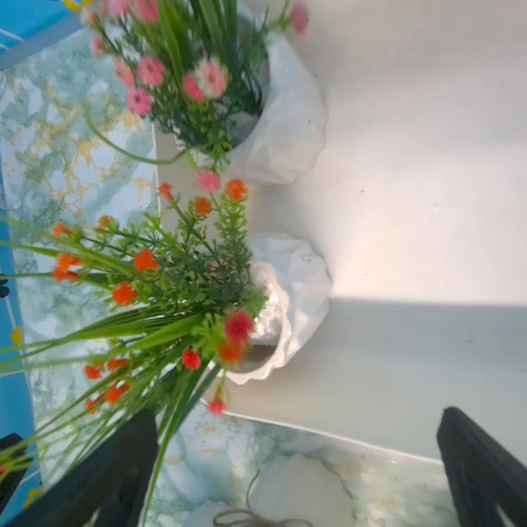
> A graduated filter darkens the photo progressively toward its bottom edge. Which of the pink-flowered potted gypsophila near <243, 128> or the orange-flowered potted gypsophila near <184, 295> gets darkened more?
The orange-flowered potted gypsophila.
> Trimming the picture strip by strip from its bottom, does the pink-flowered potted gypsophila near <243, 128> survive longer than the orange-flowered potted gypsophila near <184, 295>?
Yes.
